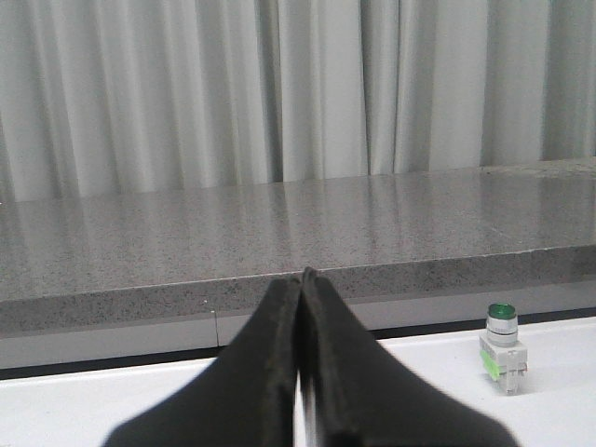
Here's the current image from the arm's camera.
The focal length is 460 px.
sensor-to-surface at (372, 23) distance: 1087 millimetres.
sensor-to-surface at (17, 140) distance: 1063 millimetres.
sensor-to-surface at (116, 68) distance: 1059 millimetres.
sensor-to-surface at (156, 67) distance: 1076 millimetres.
